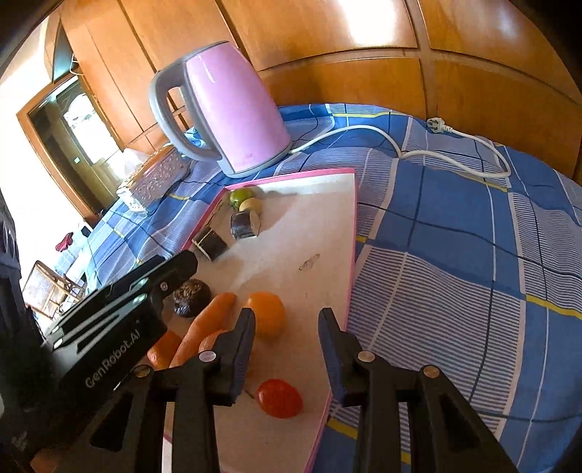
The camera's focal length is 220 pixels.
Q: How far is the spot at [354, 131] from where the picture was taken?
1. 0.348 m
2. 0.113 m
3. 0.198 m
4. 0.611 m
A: 1.
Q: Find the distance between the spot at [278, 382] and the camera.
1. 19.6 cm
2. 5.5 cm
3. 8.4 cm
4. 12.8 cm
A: 4.
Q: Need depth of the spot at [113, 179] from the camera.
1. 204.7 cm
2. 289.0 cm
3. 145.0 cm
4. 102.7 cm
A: 2.
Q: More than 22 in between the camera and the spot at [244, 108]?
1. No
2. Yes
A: 1.
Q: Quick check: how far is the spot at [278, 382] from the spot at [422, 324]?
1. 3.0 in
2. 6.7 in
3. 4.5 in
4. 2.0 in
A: 3.
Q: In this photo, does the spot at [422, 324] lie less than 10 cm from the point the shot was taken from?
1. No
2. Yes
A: 1.
